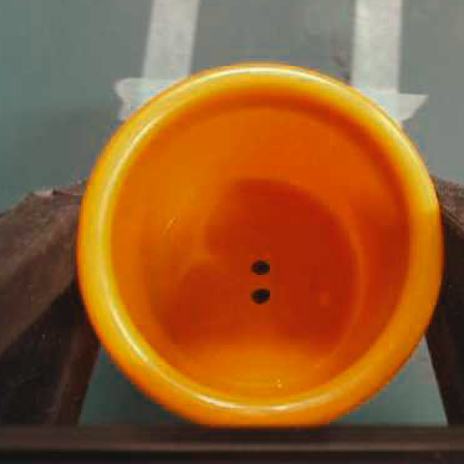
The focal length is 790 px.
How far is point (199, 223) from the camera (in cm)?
15.0
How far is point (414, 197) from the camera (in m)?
0.12
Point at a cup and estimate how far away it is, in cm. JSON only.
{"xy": [260, 246], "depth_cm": 15.3}
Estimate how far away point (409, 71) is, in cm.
19.1
